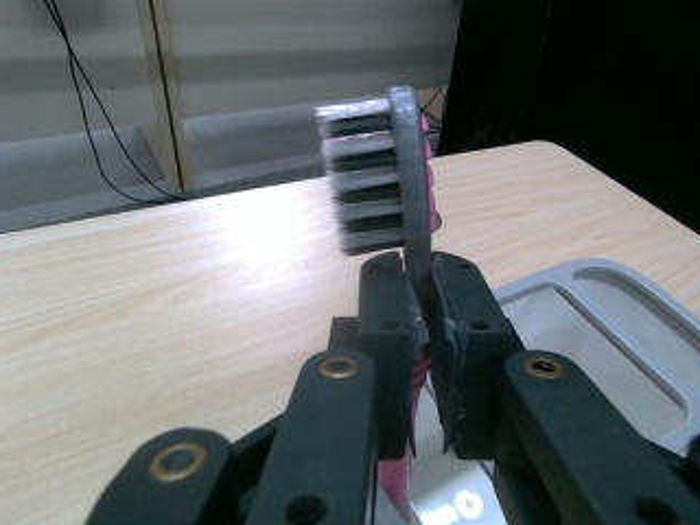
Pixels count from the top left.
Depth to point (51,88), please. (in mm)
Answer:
1186 millimetres
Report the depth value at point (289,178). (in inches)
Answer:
66 inches
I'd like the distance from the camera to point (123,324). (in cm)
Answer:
30 centimetres
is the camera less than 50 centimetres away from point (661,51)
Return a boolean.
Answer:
false
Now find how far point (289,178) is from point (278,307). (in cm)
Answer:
141 centimetres
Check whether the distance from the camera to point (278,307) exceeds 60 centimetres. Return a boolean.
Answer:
false
